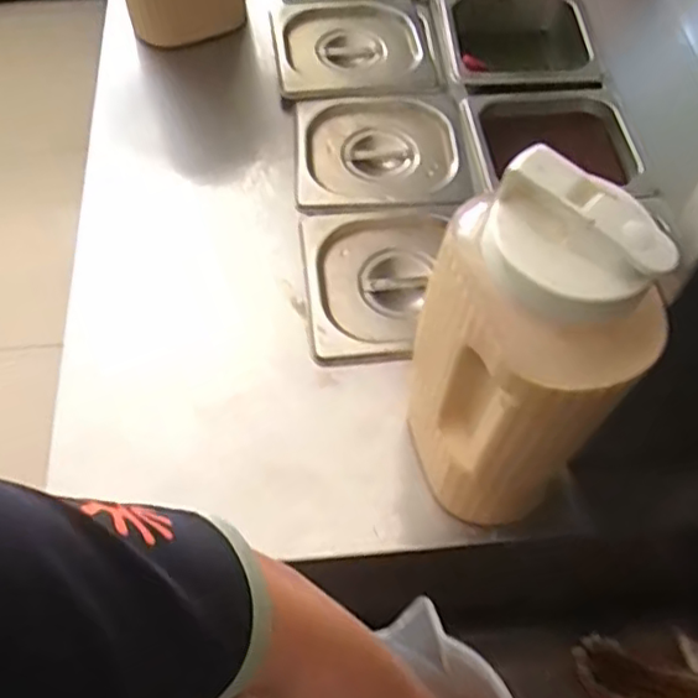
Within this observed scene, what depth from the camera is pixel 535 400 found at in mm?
366

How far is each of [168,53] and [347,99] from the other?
215mm

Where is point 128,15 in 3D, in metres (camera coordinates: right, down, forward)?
(-0.238, -0.359, 0.766)

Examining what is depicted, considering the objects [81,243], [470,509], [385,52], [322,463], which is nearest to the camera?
[470,509]

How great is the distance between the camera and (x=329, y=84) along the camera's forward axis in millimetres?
797

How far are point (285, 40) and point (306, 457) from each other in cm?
49.9

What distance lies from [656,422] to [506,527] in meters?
0.134

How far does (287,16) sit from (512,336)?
628 millimetres

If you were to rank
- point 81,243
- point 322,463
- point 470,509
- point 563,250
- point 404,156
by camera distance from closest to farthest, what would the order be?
point 563,250
point 470,509
point 322,463
point 81,243
point 404,156

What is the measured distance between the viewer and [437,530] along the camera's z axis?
0.528 metres

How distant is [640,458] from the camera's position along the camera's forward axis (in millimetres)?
531

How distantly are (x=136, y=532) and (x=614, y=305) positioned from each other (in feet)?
0.794

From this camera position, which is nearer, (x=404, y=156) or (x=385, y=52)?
(x=404, y=156)

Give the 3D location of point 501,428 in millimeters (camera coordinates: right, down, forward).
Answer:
(86, 45, 403)

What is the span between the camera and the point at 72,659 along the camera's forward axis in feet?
0.659

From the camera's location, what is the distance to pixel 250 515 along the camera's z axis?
1.775ft

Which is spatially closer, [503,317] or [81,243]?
[503,317]

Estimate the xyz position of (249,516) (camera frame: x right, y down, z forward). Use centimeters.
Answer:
(-7.6, 12.7, 54.0)

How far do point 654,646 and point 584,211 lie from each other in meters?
0.557

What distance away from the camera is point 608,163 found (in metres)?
0.722

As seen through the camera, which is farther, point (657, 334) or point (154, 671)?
point (657, 334)

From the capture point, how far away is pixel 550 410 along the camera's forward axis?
37.1 cm

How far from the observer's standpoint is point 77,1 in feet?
6.867
